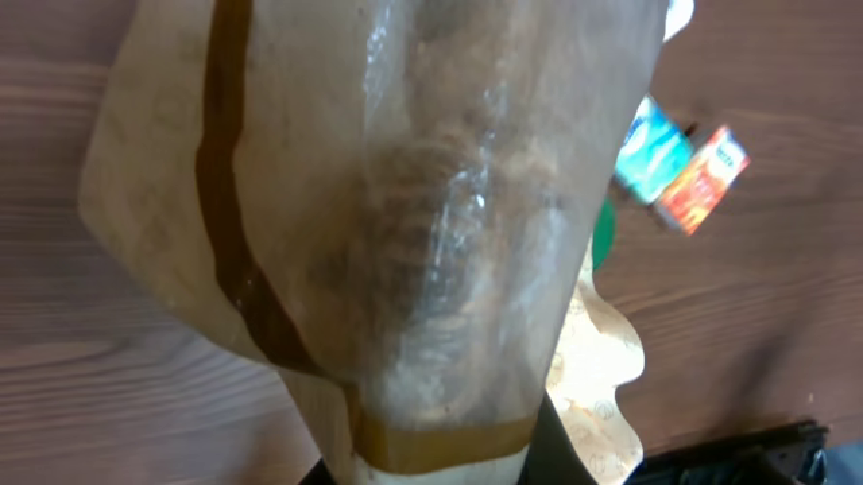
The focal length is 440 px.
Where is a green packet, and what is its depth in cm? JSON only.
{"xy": [654, 155], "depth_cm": 31.4}
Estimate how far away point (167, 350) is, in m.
0.287
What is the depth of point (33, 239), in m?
0.244
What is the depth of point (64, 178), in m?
0.239
